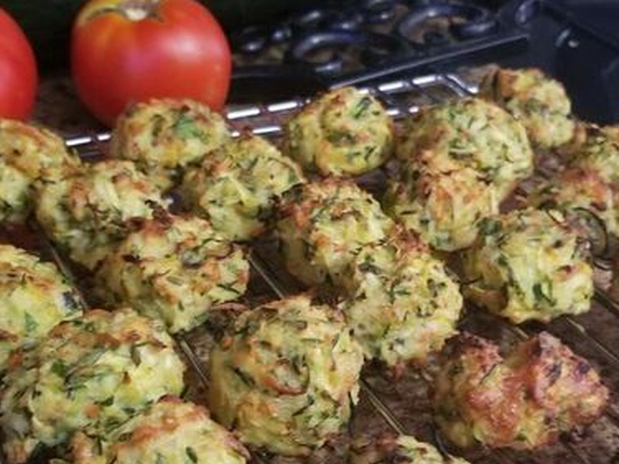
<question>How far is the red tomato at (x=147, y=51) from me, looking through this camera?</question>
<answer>72.4 centimetres</answer>
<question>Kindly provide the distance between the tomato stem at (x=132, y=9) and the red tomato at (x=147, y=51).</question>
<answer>3.8 centimetres</answer>
